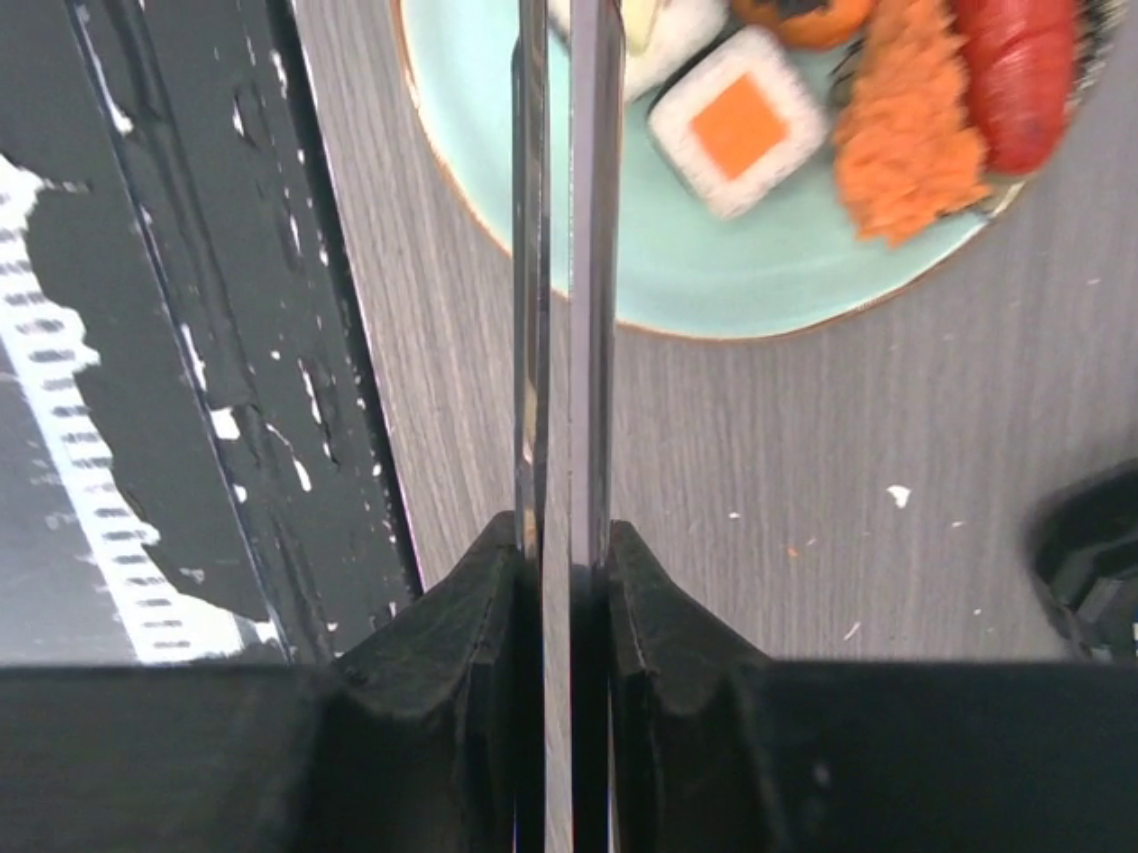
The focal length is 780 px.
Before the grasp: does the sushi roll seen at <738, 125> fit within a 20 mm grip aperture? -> nope
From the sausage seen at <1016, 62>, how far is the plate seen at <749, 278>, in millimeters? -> about 89 mm
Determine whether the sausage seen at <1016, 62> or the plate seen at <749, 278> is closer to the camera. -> the sausage
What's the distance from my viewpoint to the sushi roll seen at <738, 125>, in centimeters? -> about 21.7 cm
